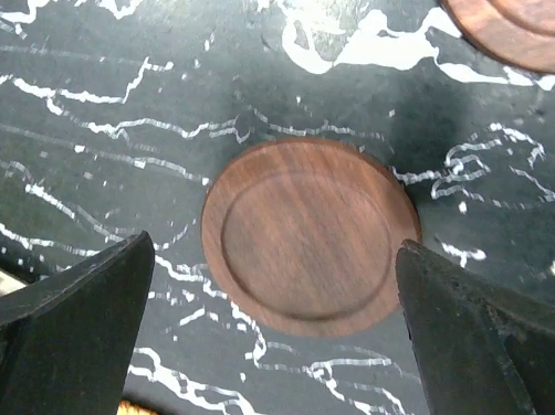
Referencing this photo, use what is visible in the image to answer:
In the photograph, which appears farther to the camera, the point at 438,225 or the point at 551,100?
the point at 438,225

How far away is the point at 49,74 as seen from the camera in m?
0.176

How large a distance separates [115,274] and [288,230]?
0.241 ft

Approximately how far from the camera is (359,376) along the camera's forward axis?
20.4 cm

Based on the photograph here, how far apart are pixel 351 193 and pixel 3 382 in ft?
0.392

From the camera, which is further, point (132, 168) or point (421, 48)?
point (132, 168)

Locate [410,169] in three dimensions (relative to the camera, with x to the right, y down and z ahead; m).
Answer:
(0.049, -0.014, 0.158)

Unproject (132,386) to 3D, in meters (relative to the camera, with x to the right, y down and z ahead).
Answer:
(-0.082, 0.101, 0.245)

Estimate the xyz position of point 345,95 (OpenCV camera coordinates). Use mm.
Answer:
(24, -40, 153)

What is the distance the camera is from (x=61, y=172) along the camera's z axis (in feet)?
0.641

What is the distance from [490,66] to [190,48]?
10.4 cm

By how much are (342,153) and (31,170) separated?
14.4 cm

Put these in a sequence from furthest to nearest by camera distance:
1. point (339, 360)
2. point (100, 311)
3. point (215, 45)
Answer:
point (339, 360), point (215, 45), point (100, 311)

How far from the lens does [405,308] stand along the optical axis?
13.9 cm

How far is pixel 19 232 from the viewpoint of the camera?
217 mm

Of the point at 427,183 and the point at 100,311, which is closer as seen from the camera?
the point at 100,311

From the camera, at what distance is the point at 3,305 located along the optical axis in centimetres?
8.8

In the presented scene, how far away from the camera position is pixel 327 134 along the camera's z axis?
0.160 meters

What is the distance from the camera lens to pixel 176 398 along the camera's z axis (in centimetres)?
24.0

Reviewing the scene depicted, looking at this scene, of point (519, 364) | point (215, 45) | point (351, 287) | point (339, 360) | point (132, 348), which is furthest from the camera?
point (339, 360)

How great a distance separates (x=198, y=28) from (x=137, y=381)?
0.190 m

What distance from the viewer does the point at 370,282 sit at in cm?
17.3

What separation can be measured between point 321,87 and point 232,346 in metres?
0.132
